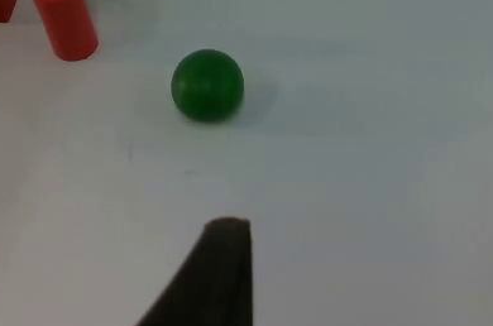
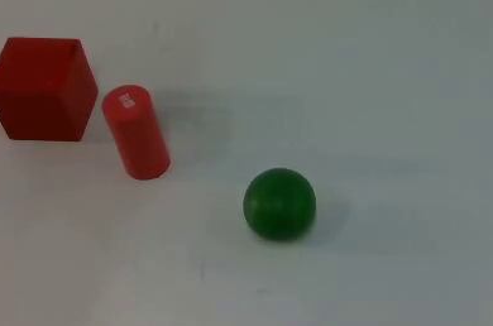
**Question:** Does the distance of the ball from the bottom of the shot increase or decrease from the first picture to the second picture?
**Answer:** Decrease.

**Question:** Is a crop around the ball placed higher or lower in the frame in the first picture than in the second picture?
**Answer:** Higher.

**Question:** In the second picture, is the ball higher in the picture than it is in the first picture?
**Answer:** No.

